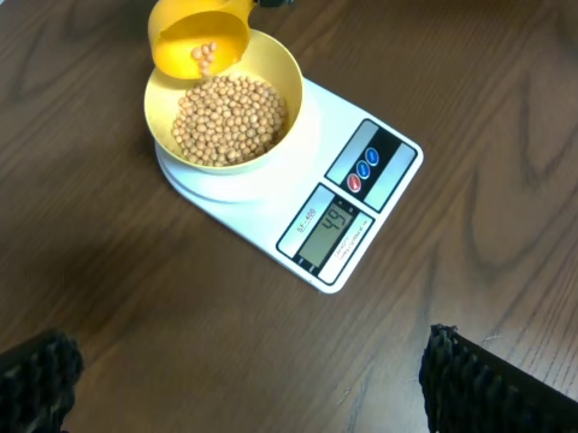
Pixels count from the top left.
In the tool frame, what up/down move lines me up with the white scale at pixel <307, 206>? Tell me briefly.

You'd move 6.0 cm down.

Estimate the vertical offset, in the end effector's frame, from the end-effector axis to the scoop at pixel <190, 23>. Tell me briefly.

Move the gripper 7.4 cm up.

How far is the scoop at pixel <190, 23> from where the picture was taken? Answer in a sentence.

The scoop at pixel <190, 23> has a depth from the camera of 24.6 cm.

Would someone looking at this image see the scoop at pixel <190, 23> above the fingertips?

Yes.

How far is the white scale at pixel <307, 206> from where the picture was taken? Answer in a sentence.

The white scale has a depth from the camera of 31.9 cm.

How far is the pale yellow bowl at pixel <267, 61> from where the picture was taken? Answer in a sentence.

The pale yellow bowl has a depth from the camera of 31.2 cm.

